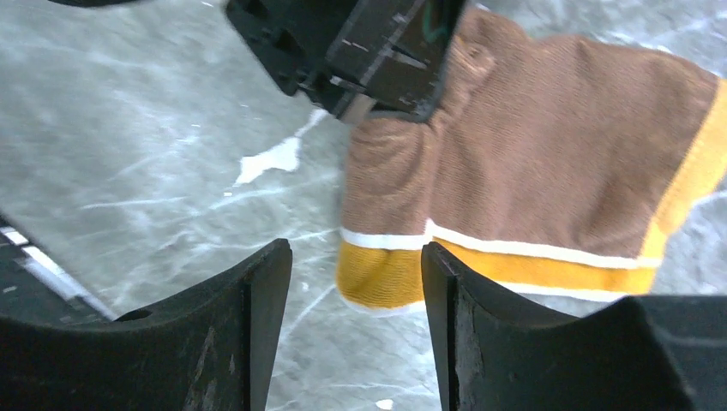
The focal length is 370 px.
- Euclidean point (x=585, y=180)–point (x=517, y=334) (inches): 6.8
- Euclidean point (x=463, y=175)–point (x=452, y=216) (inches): 0.9
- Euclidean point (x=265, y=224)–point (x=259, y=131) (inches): 2.0
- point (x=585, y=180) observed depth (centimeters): 19.6
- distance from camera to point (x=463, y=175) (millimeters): 188
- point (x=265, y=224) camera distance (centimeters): 20.4
